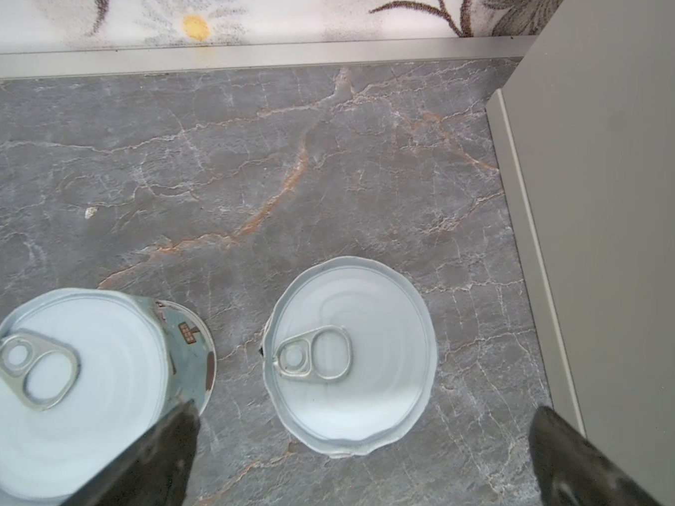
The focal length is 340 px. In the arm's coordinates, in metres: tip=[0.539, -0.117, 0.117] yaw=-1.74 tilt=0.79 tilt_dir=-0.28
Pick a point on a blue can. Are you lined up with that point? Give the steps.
Blue can: pixel (58, 399)
Going straight down, the gripper lands at: (346, 397)
Gap right in the image ≈ -0.110 m
Gap up in the image ≈ 0.002 m
Image right, in the arm's axes = (cos(yaw), sin(yaw)) = (cos(-1.74), sin(-1.74)) = (-0.168, -0.986)
Image up, in the arm's axes = (-sin(yaw), cos(yaw)) = (0.986, -0.168)
Move = gap right · image right + gap up · image up = -0.110 · (-0.168, -0.986) + 0.002 · (0.986, -0.168) = (0.020, 0.108) m
New position = tip + move = (0.539, -0.117) + (0.020, 0.108) = (0.559, -0.009) m
Length of the move = √(0.020² + 0.108²) = 0.110 m
Lined up (within 0.02 m)? 0.110 ≥ 0.02, so no
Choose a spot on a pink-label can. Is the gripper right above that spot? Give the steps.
Pink-label can: pixel (349, 354)
Going straight down, the gripper lands at: (346, 397)
Gap right in the image ≈ 0.001 m
Gap up in the image ≈ 0.015 m
Image right, in the arm's axes = (cos(yaw), sin(yaw)) = (cos(-1.74), sin(-1.74)) = (-0.168, -0.986)
Image up, in the arm's axes = (-sin(yaw), cos(yaw)) = (0.986, -0.168)
Move = gap right · image right + gap up · image up = 0.001 · (-0.168, -0.986) + 0.015 · (0.986, -0.168) = (0.015, -0.004) m
New position = tip + move = (0.539, -0.117) + (0.015, -0.004) = (0.554, -0.121) m
Length of the move = √(0.015² + (-0.004)²) = 0.016 m
Lined up (within 0.02 m)? 0.016 < 0.02, so yes
